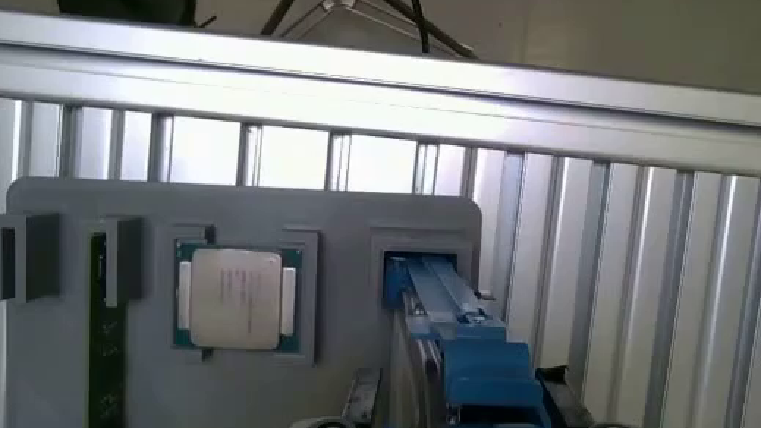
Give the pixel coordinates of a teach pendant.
teach pendant not visible
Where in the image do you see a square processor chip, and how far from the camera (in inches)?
(236,296), 9.5 in
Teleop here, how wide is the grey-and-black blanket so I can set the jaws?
no grey-and-black blanket in this image
